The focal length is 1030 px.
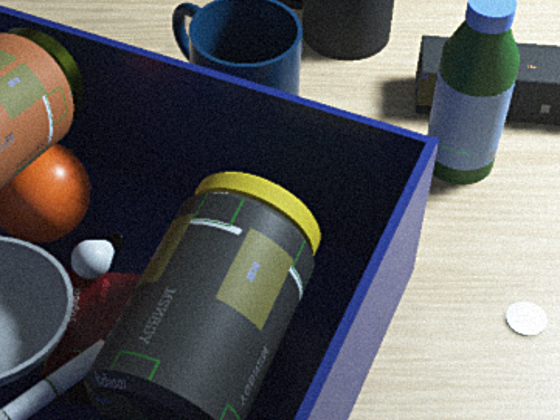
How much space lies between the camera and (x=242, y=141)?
64.2cm

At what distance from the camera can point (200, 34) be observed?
0.73 m

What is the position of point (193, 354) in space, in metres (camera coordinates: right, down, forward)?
(-0.042, 0.070, 0.500)

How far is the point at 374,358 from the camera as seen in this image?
625mm

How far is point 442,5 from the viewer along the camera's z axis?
2.803 feet

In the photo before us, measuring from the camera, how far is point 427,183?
595 mm

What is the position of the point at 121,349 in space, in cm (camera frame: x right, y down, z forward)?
(-7.8, 6.8, 50.5)

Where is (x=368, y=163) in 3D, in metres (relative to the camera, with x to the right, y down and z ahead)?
(0.052, -0.027, 0.610)

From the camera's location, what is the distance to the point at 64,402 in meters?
0.60

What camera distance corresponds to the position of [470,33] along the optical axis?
25.24 inches

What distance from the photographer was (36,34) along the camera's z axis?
24.07 inches

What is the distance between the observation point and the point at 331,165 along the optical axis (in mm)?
624
